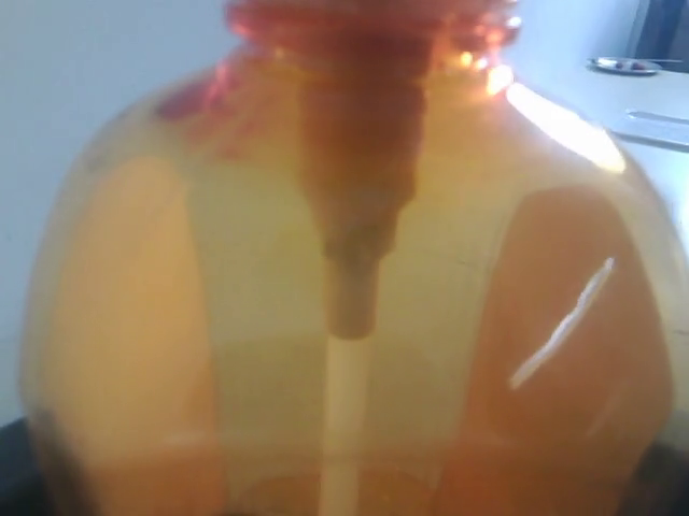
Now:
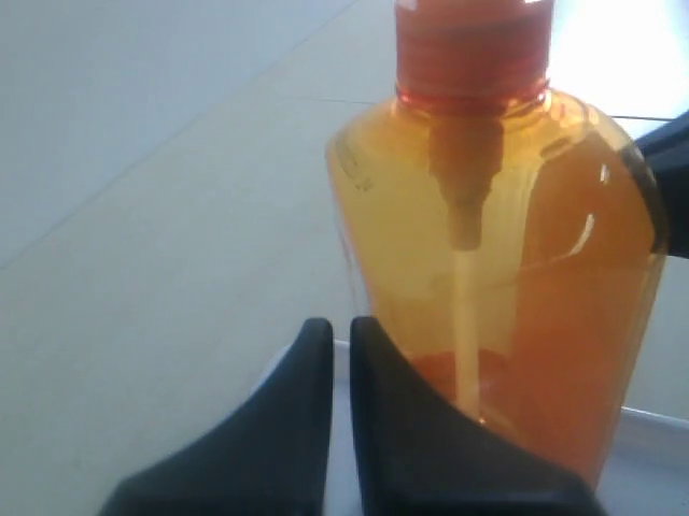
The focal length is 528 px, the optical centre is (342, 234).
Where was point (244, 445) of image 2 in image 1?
on the gripper
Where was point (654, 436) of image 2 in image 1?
out of view
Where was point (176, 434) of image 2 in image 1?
out of view
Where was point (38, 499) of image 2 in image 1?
out of view
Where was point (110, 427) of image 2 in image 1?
out of view
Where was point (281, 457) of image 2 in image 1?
on the gripper
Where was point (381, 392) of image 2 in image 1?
on the gripper
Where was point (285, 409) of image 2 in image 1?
on the gripper
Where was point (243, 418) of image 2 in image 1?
on the gripper
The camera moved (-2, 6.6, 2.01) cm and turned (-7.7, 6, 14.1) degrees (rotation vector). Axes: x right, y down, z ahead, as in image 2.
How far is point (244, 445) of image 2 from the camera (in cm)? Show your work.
In image 1: it moves with the camera, so can't triangulate
Estimated depth ~ 7.3 cm
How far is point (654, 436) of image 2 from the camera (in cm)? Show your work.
In image 1: out of view, so can't triangulate
Estimated depth ~ 27.5 cm
